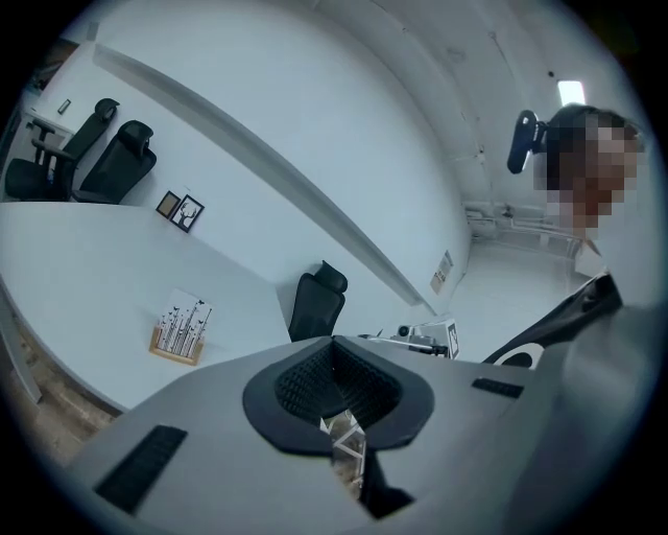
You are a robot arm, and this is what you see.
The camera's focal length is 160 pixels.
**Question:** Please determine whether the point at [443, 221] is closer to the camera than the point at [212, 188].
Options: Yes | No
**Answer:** No

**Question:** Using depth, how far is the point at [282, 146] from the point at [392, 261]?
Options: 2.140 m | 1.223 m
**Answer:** 1.223 m

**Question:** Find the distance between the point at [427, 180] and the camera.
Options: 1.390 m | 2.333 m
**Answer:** 1.390 m

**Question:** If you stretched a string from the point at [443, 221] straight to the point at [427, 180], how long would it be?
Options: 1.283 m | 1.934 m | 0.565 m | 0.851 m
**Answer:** 0.565 m

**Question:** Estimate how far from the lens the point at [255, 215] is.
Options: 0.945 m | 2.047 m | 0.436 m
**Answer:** 0.945 m

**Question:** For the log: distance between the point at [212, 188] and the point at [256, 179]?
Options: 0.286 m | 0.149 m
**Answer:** 0.286 m

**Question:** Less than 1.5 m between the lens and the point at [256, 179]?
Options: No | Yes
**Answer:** Yes

